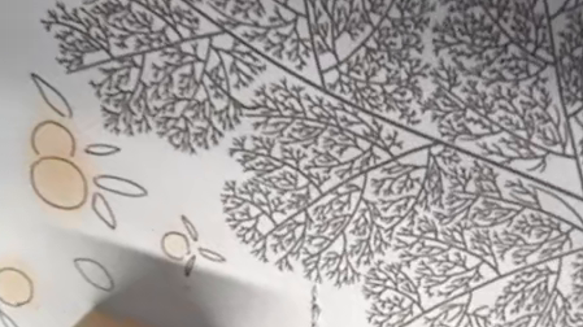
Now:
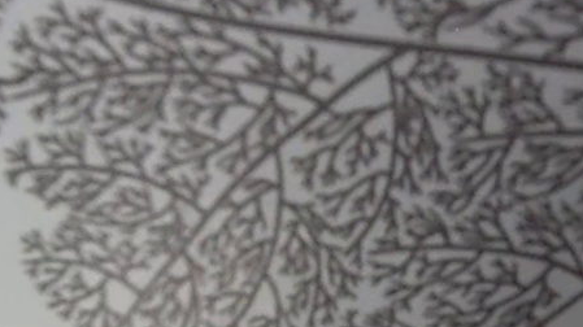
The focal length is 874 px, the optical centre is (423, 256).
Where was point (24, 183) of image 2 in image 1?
[236, 156]
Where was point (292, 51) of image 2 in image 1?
[386, 130]
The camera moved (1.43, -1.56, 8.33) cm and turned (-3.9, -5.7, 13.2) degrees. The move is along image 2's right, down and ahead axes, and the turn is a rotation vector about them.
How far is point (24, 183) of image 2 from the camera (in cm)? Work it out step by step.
Match in image 1: (236, 156)
Lens distortion: small, but non-square pixels can throw off triangulation
Estimated depth: about 8.2 cm
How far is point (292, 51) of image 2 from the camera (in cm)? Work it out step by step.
Match in image 1: (386, 130)
Lens distortion: small, but non-square pixels can throw off triangulation
Estimated depth: about 7.6 cm
